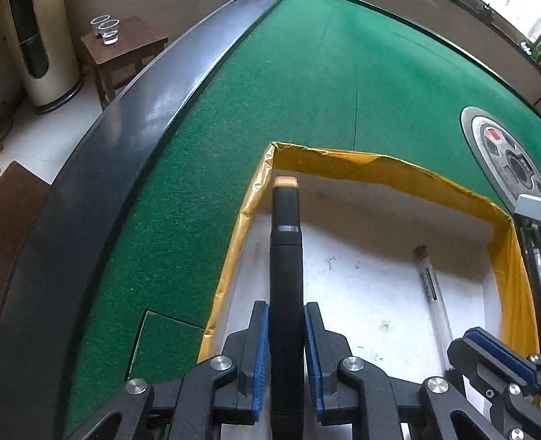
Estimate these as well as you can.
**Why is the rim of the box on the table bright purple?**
The rim isn't purple; it's yellow.

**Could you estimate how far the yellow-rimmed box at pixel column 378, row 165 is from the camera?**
6.0 in

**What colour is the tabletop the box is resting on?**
Green

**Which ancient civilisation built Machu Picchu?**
The Inca

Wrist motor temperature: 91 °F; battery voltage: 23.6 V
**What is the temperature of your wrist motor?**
91 °F

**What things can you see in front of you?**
I can see a green table with a black edge, a white box with a yellow rim, a long black stick-like object, a thin clear pen-like object, a round grey object, a small brown stool with clear glasses on it, and black gripper parts.

